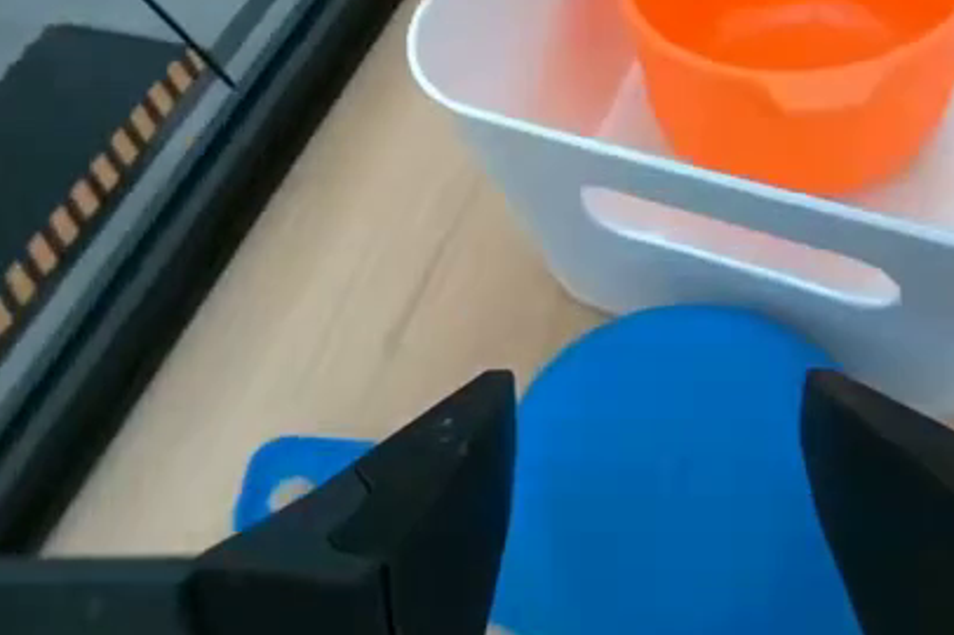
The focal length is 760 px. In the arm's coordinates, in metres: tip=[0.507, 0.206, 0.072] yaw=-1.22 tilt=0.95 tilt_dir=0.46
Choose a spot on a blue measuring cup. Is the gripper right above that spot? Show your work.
Blue measuring cup: at (666, 478)
Spot straight below the gripper: (668, 476)
Gap right in the image ≈ -0.001 m
Gap up in the image ≈ -0.001 m
Image right, in the arm's axes = (cos(yaw), sin(yaw)) = (cos(-1.22), sin(-1.22)) = (0.344, -0.939)
Image up, in the arm's axes = (-sin(yaw), cos(yaw)) = (0.939, 0.344)
Move = gap right * image right + gap up * image up = -0.001 * (0.344, -0.939) + (-0.001) * (0.939, 0.344) = (-0.001, 0.001) m
Goal = tip + move = (0.507, 0.206) + (-0.001, 0.001) = (0.506, 0.207) m
Length of the move = sqrt((-0.001)^2 + 0.001^2) = 0.001 m
Lined up (within 0.02 m)? 0.001 < 0.02, so yes
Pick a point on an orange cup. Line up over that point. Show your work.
Orange cup: at (804, 8)
Spot straight below the gripper: (668, 476)
Gap right in the image ≈ 0.044 m
Gap up in the image ≈ 0.136 m
Image right, in the arm's axes = (cos(yaw), sin(yaw)) = (cos(-1.22), sin(-1.22)) = (0.344, -0.939)
Image up, in the arm's axes = (-sin(yaw), cos(yaw)) = (0.939, 0.344)
Move = gap right * image right + gap up * image up = 0.044 * (0.344, -0.939) + 0.136 * (0.939, 0.344) = (0.143, 0.005) m
Goal = tip + move = (0.507, 0.206) + (0.143, 0.005) = (0.650, 0.211) m
Length of the move = sqrt(0.143^2 + 0.005^2) = 0.143 m
Lined up before moving (within 0.02 m)? 0.143 >= 0.02, so no
